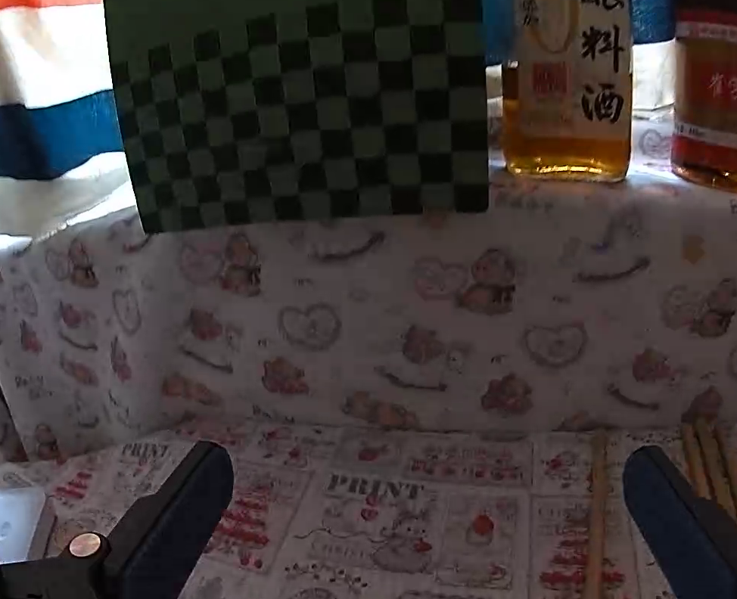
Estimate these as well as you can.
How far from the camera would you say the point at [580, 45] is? 182 mm.
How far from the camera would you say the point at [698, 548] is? 58 mm.
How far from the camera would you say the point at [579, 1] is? 171 mm.
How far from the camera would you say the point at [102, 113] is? 257 mm.
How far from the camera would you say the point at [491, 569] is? 182 mm.
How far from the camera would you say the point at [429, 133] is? 173 mm.
